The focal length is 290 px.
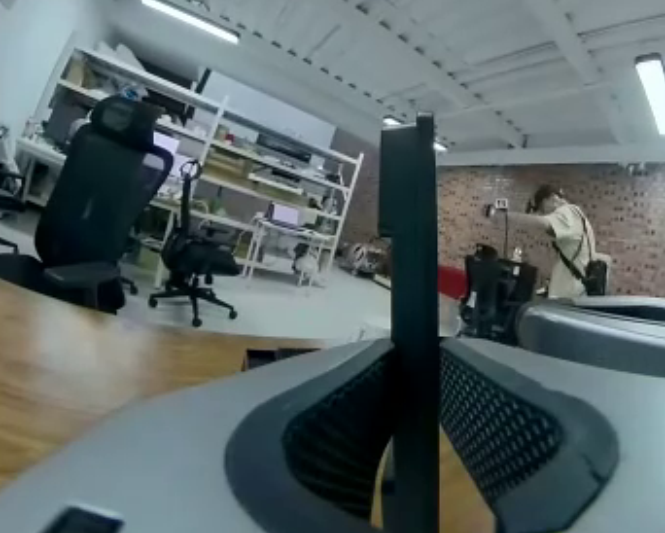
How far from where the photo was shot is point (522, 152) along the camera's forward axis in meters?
3.214

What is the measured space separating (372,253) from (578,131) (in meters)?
3.910

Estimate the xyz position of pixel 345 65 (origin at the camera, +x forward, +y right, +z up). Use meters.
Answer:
(3.117, 0.029, 2.447)

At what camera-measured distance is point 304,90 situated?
3749mm

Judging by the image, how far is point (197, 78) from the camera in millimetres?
4271

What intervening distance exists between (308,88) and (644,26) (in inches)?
157.76

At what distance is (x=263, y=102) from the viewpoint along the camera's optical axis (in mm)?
4841

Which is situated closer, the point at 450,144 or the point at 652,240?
the point at 652,240

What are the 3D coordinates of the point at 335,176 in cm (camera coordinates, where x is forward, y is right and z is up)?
(415.8, 0.7, 128.0)

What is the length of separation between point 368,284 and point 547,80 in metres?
3.991

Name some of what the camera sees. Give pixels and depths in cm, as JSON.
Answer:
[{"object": "handset", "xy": [407, 271], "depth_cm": 10.6}]

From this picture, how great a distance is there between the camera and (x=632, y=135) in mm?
1892

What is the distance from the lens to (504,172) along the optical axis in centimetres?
349.3

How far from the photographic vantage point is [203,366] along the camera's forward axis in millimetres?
533

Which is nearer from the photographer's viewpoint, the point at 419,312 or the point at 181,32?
the point at 419,312

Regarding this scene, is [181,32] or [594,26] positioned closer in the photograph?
[594,26]

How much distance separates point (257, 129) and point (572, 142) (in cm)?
412.4

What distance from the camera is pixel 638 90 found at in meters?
1.352
